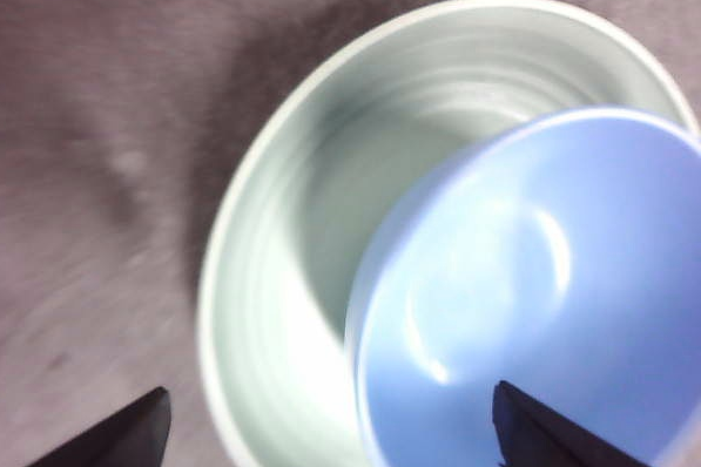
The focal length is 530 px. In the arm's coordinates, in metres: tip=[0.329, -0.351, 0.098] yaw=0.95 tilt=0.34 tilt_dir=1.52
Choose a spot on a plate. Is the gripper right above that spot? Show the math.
Plate: pixel (267, 343)
Spot straight below the gripper: (283, 326)
Error right in the image ≈ -0.006 m
Error up in the image ≈ -0.005 m
Image right, in the arm's axes = (cos(yaw), sin(yaw)) = (cos(0.95), sin(0.95)) = (0.582, 0.813)
Image up, in the arm's axes = (-sin(yaw), cos(yaw)) = (-0.813, 0.582)
Move = error right × image right + error up × image up = -0.006 × (0.582, 0.813) + (-0.005) × (-0.813, 0.582) = (0.001, -0.008) m
New position = tip + move = (0.329, -0.351) + (0.001, -0.008) = (0.330, -0.359) m
Distance to move = √(0.001² + (-0.008)²) = 0.008 m
Lined up (within 0.02 m)? 0.008 < 0.02, so yes
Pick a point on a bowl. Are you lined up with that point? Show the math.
Bowl: pixel (536, 317)
Spot straight below the gripper: (283, 326)
Error right in the image ≈ 0.098 m
Error up in the image ≈ -0.003 m
Image right, in the arm's axes = (cos(yaw), sin(yaw)) = (cos(0.95), sin(0.95)) = (0.582, 0.813)
Image up, in the arm's axes = (-sin(yaw), cos(yaw)) = (-0.813, 0.582)
Move = error right × image right + error up × image up = 0.098 × (0.582, 0.813) + (-0.003) × (-0.813, 0.582) = (0.059, 0.078) m
New position = tip + move = (0.329, -0.351) + (0.059, 0.078) = (0.388, -0.273) m
Distance to move = √(0.059² + 0.078²) = 0.098 m
Lined up (within 0.02 m)? 0.098 ≥ 0.02, so no
